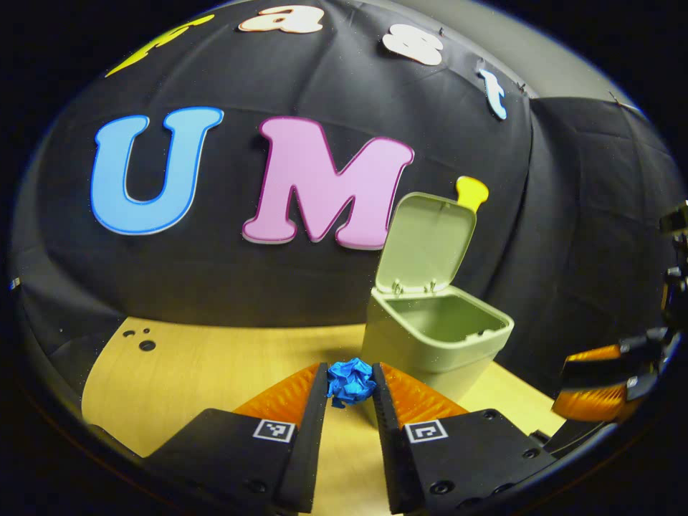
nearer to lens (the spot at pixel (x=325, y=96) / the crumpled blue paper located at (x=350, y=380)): the crumpled blue paper located at (x=350, y=380)
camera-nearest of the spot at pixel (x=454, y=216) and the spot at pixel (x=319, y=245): the spot at pixel (x=454, y=216)
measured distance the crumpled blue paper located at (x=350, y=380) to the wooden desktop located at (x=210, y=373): 47 cm
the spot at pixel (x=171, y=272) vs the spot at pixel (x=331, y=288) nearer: the spot at pixel (x=171, y=272)
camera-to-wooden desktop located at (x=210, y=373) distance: 40 cm
